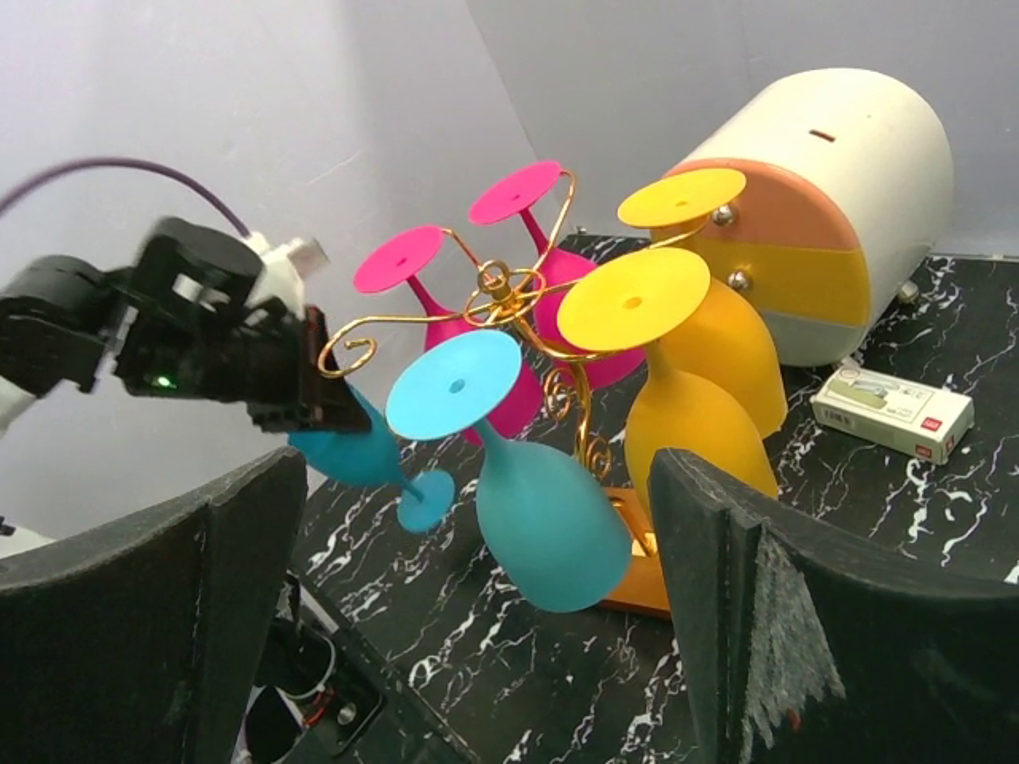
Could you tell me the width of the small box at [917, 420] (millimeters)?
62 mm or so.

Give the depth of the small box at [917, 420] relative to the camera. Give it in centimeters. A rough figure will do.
52 cm from the camera.

